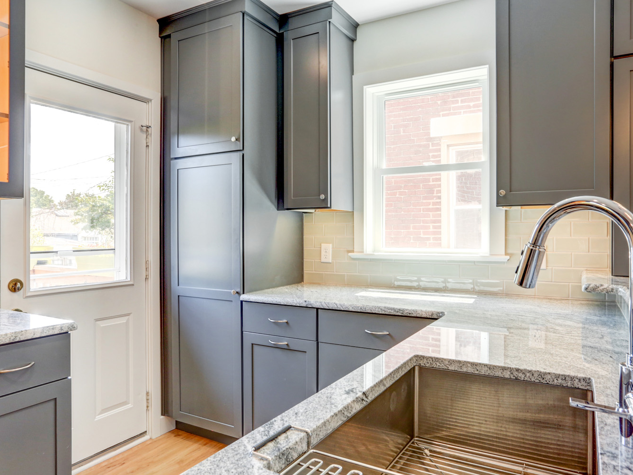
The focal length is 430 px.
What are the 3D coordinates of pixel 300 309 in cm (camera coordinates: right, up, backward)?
(-8, -38, -228)

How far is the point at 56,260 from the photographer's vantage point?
228cm

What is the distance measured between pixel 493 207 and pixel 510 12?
991mm

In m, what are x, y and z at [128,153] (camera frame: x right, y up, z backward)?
(-1.16, 0.52, -2.62)

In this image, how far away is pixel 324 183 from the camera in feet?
8.45

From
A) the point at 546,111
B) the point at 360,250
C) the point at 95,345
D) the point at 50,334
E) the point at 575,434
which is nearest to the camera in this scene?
the point at 575,434

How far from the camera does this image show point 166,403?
108 inches

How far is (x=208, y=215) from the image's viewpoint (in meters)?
2.59

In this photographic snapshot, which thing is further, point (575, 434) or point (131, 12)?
point (131, 12)

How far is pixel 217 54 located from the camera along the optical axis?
2570 mm

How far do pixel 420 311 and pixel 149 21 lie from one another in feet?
8.05

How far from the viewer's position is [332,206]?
262 cm

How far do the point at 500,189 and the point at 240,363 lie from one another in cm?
169

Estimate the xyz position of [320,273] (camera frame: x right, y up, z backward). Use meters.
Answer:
(0.03, -0.25, -2.98)

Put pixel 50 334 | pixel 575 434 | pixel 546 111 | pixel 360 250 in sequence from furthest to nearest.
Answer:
1. pixel 360 250
2. pixel 546 111
3. pixel 50 334
4. pixel 575 434

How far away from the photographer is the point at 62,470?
1632 mm

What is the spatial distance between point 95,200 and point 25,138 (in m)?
0.46

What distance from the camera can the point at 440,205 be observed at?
2.66 metres

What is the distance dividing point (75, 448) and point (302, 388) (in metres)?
1.26

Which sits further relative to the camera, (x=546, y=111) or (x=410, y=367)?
(x=546, y=111)

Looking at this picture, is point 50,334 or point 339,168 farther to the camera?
point 339,168

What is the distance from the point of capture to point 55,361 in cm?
161

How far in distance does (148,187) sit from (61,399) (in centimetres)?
144
